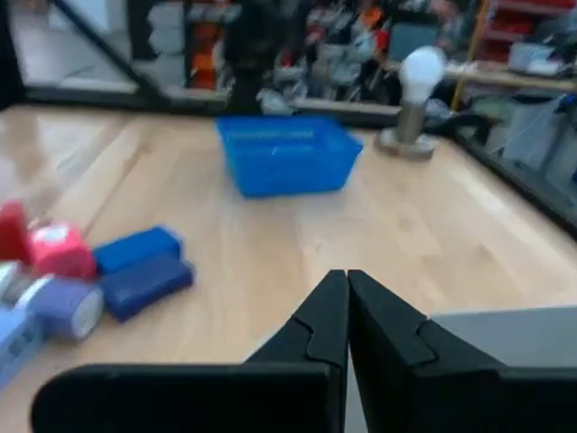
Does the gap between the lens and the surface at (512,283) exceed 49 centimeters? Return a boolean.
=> False
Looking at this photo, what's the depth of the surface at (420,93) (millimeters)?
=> Approx. 563 millimeters
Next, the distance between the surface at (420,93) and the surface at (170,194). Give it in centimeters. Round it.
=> Approx. 38 centimeters
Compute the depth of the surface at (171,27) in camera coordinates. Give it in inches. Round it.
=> Approx. 95 inches
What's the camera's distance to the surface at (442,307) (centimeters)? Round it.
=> Approx. 30 centimeters
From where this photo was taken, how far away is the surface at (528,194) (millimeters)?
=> Approx. 494 millimeters
